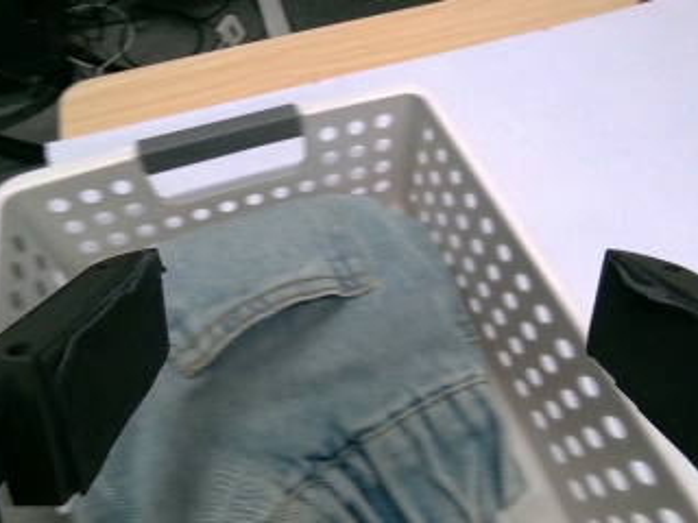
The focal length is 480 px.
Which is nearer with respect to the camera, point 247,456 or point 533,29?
point 247,456

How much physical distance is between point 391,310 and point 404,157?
10.6 cm

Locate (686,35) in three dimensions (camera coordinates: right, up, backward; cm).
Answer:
(27.6, 18.5, -38.9)

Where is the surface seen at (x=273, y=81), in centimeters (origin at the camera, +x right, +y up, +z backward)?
(-6.4, 15.4, -40.4)

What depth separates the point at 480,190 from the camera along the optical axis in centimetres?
20.4

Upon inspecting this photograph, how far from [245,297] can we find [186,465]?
65mm

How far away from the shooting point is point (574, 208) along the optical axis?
0.986 feet

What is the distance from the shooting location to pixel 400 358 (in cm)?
18.6

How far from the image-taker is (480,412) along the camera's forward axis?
0.172 m

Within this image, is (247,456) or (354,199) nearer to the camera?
(247,456)

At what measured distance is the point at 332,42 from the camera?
43.1cm

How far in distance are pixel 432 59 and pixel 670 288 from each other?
1.140 ft

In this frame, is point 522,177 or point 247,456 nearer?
point 247,456

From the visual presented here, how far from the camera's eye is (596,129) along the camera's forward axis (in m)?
0.337

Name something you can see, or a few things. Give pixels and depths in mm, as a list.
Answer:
- folded jeans (317,360): 186 mm

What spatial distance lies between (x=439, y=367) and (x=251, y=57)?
349 mm

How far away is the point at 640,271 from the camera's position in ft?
0.280

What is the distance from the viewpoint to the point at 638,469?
0.156 meters
